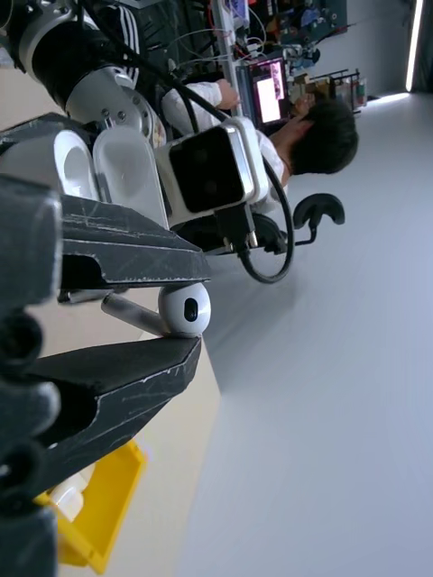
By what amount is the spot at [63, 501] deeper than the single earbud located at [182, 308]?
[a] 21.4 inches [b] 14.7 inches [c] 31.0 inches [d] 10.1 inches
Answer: [d]
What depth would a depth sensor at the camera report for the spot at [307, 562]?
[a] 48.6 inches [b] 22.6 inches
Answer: [b]
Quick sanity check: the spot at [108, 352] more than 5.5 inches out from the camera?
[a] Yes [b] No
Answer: [b]
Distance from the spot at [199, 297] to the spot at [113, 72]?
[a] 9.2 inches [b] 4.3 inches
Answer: [a]
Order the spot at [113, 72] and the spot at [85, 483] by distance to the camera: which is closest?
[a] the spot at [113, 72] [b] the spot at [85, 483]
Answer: [a]
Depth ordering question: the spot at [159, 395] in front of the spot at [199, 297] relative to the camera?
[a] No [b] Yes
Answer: [b]
